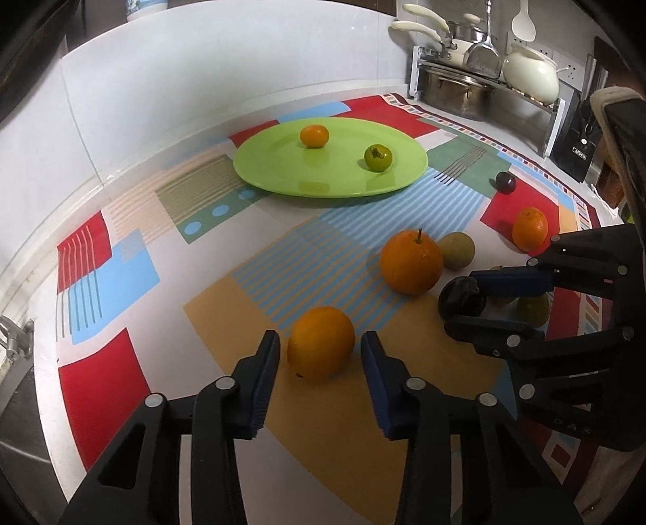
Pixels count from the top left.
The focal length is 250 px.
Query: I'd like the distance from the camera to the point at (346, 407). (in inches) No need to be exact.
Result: 4in
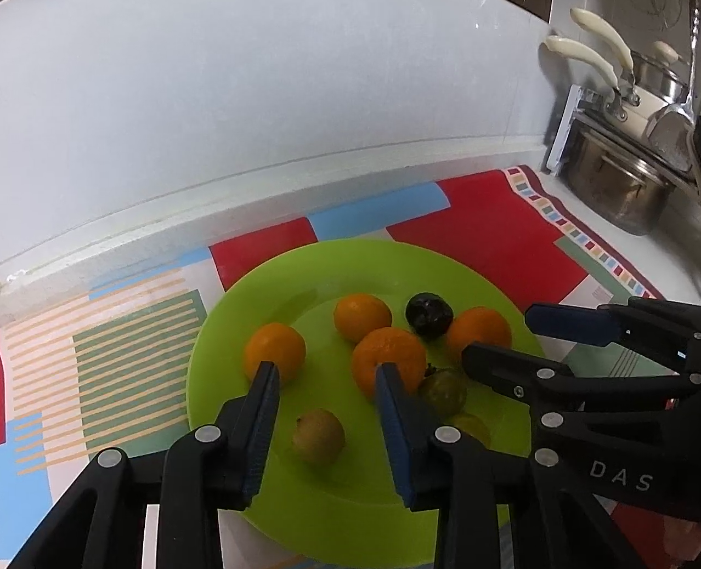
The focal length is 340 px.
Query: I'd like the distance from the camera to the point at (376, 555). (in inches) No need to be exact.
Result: 4in
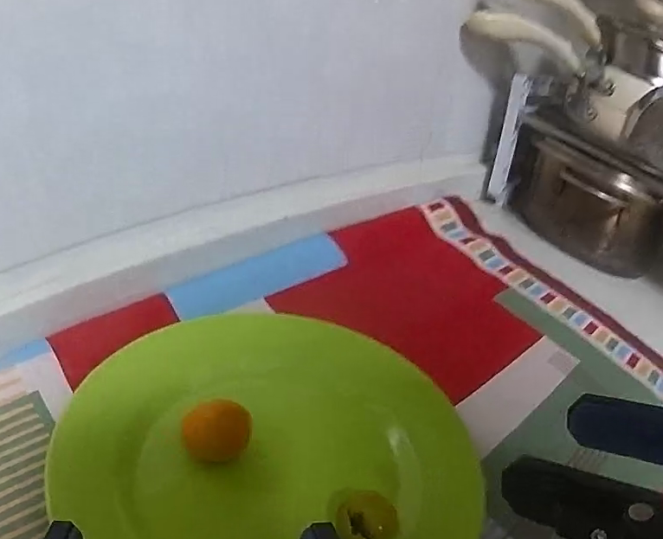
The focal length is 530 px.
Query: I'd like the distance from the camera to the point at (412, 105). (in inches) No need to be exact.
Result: 19in
